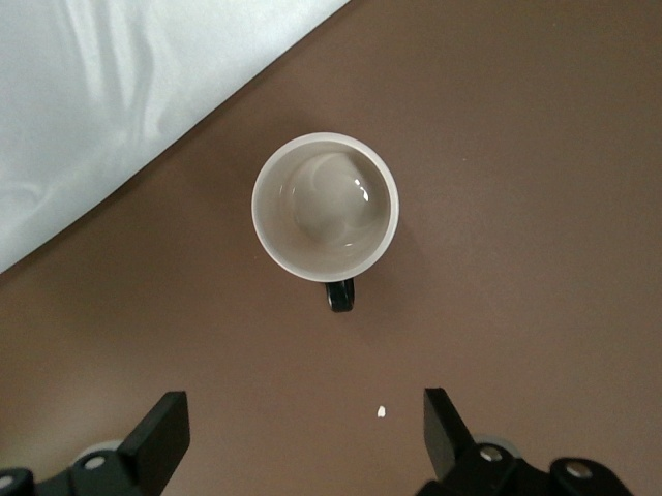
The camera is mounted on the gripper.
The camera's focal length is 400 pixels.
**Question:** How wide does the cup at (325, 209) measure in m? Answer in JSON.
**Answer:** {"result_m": 0.096}

